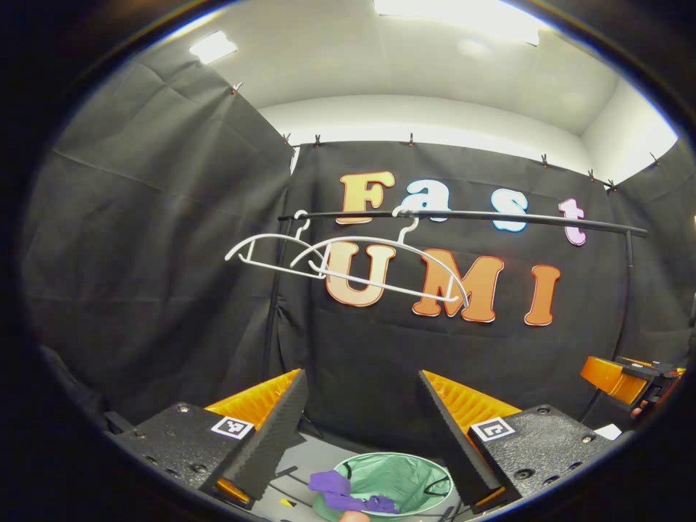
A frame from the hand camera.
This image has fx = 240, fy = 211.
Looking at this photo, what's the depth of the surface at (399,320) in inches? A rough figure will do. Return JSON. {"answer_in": 37}
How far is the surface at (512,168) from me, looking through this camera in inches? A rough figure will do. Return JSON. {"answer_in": 35}
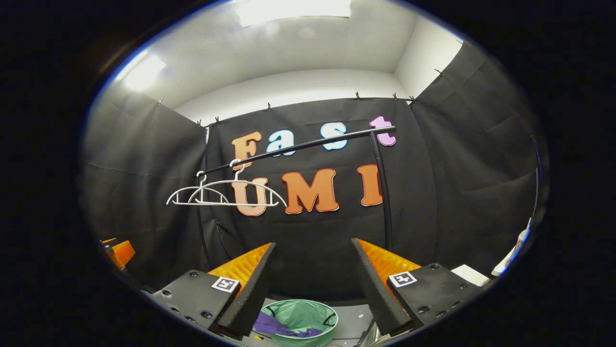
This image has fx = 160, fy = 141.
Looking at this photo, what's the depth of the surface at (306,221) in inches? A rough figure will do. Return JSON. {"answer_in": 41}
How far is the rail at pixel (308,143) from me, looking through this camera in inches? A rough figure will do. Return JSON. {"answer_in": 18}
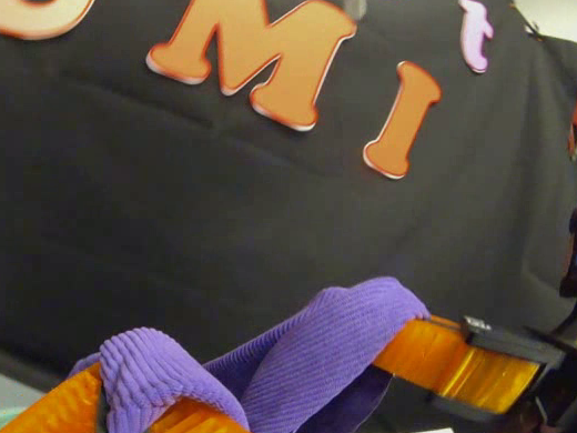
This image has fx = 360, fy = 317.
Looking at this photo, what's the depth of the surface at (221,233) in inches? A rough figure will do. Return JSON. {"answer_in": 28}
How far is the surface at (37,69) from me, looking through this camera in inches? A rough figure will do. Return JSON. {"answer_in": 19}
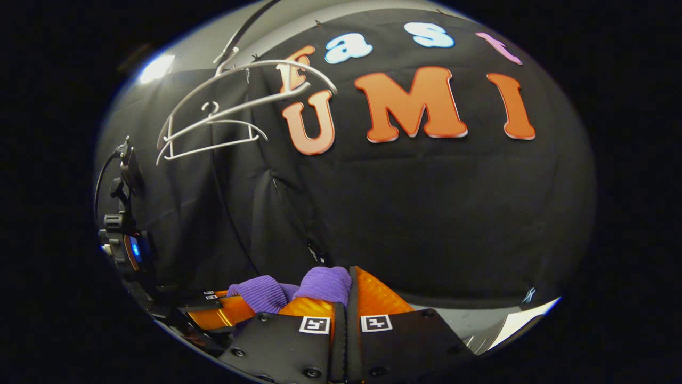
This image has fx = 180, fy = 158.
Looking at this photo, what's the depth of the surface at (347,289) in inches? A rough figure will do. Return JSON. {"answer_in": 4}
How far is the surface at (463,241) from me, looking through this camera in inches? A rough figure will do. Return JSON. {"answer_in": 22}
